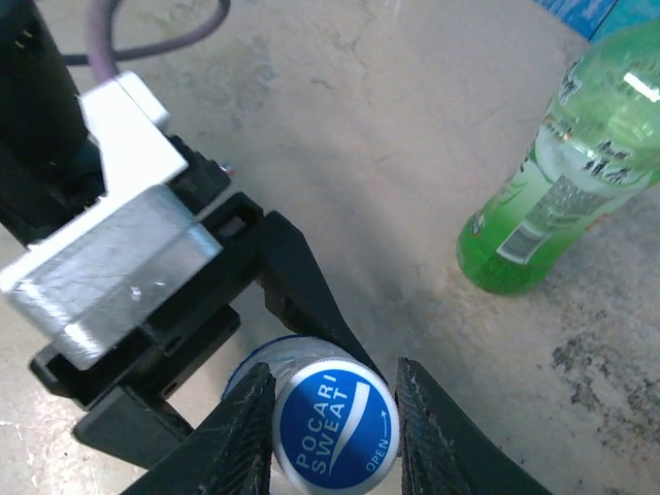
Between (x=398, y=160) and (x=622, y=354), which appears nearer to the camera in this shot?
(x=622, y=354)

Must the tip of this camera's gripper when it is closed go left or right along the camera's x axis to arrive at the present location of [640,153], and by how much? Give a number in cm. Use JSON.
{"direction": "right", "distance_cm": 13.3}

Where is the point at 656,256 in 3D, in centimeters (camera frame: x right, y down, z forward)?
(27.6, 0.9, 33.8)

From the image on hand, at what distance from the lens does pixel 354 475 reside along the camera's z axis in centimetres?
8.6

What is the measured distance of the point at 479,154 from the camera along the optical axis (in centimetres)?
38.1

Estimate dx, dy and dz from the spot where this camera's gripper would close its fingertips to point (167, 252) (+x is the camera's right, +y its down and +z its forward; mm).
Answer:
(-40, -31, -1)

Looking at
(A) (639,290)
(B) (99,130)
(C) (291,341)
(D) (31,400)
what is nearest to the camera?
(B) (99,130)

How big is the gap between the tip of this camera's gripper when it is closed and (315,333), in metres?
0.079

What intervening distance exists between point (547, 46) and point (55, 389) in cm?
56.6

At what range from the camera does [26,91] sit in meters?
0.132

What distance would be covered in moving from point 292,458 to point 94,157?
15.4cm

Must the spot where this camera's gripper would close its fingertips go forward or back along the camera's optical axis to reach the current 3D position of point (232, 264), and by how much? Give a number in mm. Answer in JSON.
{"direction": "forward", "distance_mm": 62}

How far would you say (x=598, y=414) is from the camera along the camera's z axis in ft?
0.887

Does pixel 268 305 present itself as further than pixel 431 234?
No

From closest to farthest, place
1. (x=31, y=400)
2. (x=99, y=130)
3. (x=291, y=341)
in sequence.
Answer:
(x=99, y=130) < (x=291, y=341) < (x=31, y=400)

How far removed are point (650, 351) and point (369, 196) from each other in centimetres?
24.1

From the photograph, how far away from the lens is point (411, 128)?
0.392 metres

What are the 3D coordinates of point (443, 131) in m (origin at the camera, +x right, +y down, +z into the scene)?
(0.111, -0.111, 0.392)

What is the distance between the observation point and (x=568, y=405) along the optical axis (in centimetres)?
27.2

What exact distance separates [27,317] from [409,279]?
0.849 ft

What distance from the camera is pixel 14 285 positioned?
0.082 m

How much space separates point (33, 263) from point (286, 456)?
6.8 centimetres

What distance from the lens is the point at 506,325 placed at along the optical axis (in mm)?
298

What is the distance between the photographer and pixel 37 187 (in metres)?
0.157

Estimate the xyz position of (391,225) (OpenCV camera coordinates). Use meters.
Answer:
(0.051, -0.016, 0.334)

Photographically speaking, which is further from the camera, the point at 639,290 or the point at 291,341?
the point at 639,290

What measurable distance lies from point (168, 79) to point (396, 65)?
239 mm
